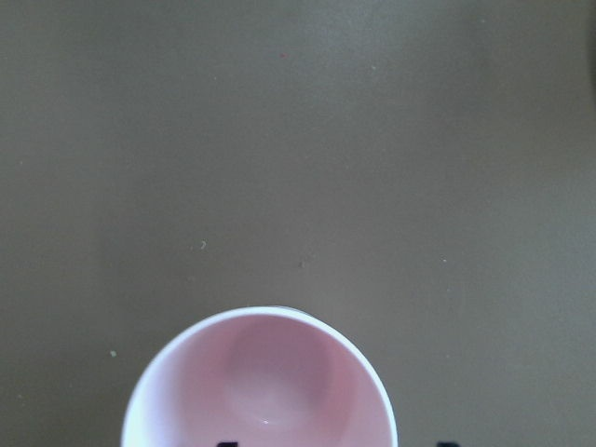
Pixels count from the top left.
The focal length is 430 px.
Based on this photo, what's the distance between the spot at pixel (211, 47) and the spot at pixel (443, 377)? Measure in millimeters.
194
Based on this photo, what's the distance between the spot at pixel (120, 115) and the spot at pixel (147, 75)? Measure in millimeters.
24
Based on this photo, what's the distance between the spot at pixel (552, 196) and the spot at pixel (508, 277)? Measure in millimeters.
44
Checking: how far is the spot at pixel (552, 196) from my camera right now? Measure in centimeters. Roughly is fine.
21
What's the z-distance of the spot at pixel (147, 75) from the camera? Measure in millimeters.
212
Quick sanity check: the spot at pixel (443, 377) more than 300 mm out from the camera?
no
